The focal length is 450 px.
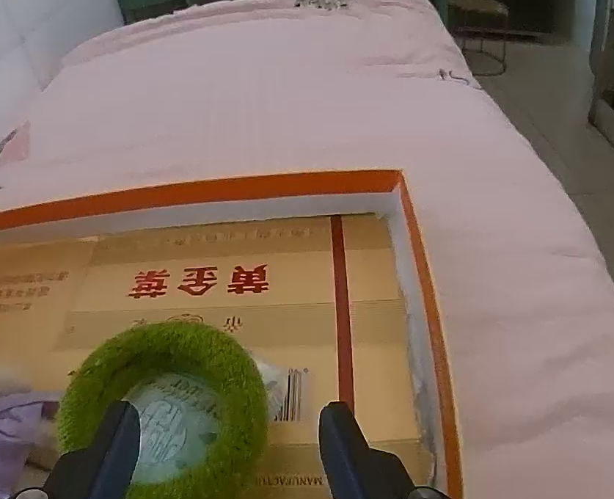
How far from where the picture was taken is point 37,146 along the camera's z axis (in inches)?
15.28

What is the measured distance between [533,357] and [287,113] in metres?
0.265

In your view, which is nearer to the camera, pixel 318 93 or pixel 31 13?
pixel 318 93

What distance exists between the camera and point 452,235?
25.3cm

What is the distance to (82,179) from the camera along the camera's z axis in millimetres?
328

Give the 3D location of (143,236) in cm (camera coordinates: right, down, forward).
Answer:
(-9.9, -0.9, 26.3)

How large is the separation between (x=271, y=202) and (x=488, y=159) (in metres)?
0.166

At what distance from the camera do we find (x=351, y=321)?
0.211 m

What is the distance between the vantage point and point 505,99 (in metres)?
1.481

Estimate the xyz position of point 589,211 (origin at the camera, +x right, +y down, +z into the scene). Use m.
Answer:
(0.769, -0.119, 1.051)

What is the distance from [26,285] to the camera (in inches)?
9.60

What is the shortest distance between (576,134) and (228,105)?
1.383 metres

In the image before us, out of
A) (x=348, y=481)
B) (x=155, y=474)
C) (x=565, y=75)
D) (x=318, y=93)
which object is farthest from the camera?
(x=565, y=75)

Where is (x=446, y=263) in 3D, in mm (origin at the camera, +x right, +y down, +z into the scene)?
(76, 6, 238)

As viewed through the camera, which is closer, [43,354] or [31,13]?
[43,354]

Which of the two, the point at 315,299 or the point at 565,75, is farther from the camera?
the point at 565,75

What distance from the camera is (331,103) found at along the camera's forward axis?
372mm

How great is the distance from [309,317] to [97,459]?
0.462 feet

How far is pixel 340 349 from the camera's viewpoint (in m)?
0.199

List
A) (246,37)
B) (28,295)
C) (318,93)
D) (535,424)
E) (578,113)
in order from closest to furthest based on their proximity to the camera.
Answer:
(535,424) → (28,295) → (318,93) → (246,37) → (578,113)

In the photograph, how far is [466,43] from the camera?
1846 millimetres

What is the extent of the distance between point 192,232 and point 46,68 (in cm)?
54.8

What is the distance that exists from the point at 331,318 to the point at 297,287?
26 mm
